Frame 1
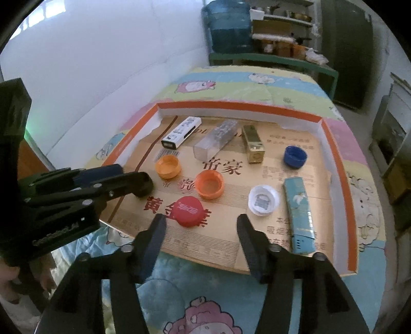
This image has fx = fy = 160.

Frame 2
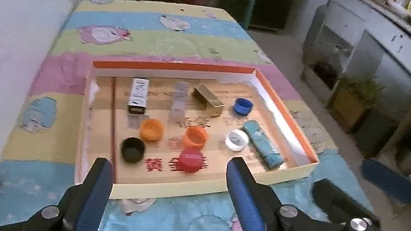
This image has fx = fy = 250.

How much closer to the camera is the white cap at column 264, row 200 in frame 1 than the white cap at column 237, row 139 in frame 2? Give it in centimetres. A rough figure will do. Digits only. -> 19
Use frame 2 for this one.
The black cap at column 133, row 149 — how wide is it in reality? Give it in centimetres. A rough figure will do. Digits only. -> 3
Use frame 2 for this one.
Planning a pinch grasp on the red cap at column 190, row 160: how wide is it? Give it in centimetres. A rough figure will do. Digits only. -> 3
